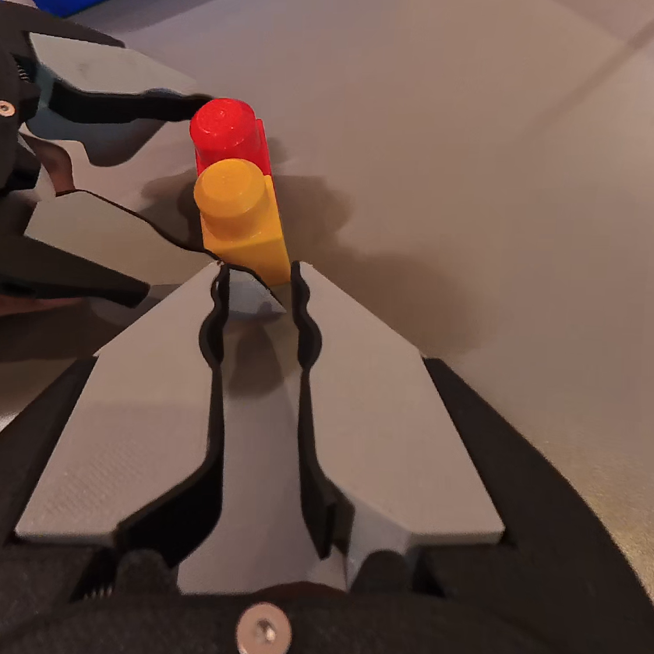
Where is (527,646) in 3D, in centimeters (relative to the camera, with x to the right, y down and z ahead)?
(2.0, 3.3, 5.4)

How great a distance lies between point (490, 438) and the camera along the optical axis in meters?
0.08

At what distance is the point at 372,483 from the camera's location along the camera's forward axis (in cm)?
7.2

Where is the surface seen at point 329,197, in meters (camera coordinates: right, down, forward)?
(-0.001, -0.064, 0.229)

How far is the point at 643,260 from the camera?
8.33 inches

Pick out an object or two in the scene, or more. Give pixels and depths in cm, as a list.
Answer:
- table [550, 176]: 22.8 cm

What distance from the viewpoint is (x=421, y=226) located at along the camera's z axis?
0.22m

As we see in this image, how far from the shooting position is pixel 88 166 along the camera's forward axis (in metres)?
0.24

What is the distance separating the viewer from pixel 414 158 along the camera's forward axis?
0.23 m

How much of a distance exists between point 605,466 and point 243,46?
27.7 centimetres

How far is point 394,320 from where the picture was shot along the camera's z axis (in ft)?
0.67

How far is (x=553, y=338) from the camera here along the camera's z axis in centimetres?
20.0
